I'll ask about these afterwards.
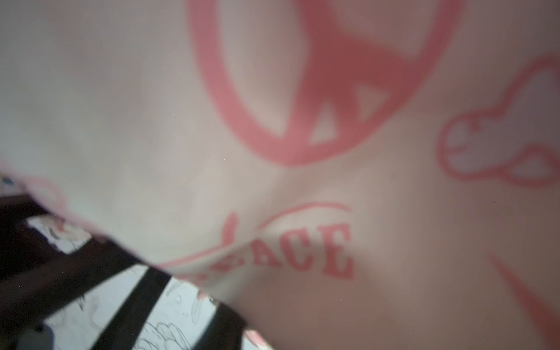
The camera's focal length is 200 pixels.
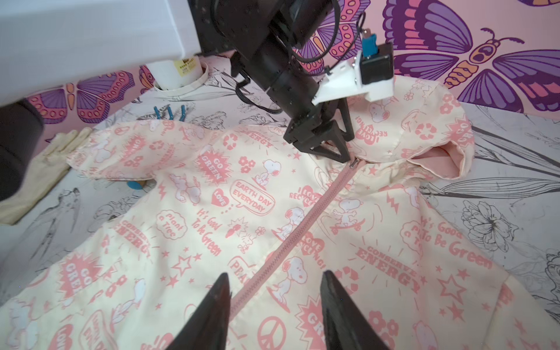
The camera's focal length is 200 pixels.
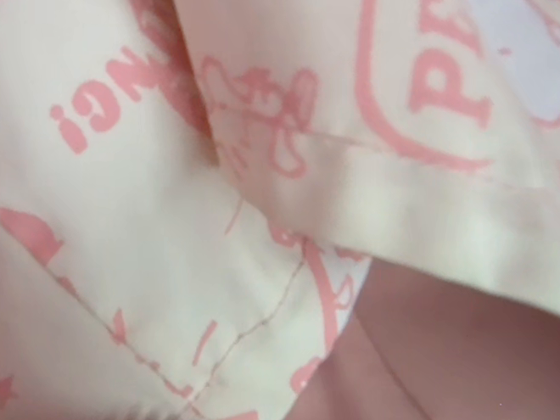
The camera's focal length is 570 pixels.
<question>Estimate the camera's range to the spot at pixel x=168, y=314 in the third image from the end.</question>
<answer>18.0 centimetres</answer>
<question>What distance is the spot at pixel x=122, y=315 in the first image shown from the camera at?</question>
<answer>7.9 centimetres</answer>
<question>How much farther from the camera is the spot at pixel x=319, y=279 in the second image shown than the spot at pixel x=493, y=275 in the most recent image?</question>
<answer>14.1 centimetres</answer>
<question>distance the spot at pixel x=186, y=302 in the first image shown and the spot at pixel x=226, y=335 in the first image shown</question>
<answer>13.8 centimetres</answer>
